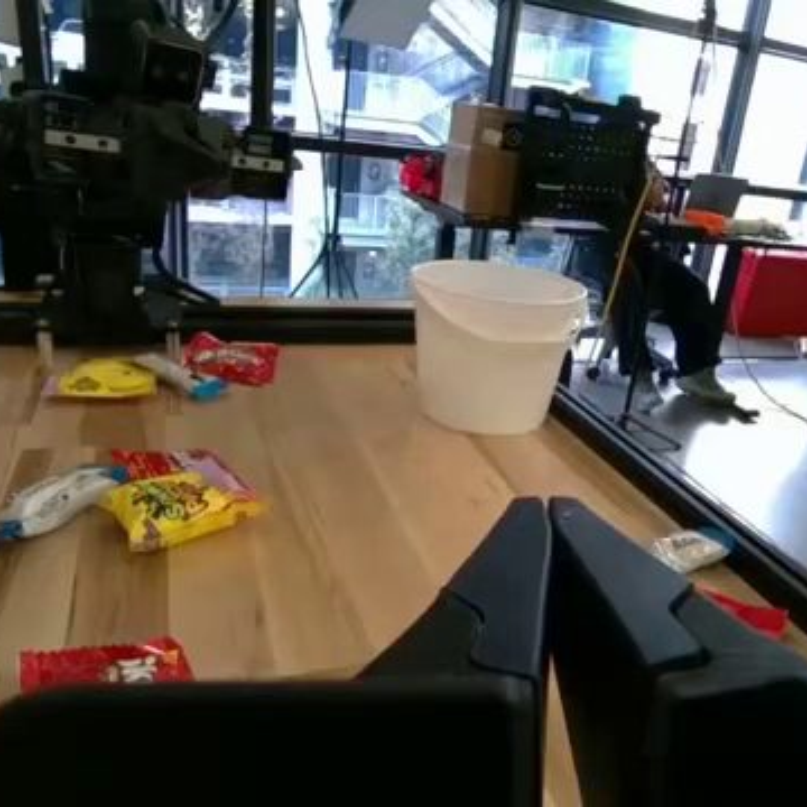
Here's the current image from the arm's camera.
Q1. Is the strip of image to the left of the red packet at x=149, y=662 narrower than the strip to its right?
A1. yes

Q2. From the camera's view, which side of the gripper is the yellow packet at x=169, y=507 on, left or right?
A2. left

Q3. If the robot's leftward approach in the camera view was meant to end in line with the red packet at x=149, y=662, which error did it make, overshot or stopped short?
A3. stopped short

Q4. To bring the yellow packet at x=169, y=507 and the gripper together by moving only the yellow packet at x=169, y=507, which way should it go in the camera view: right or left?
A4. right

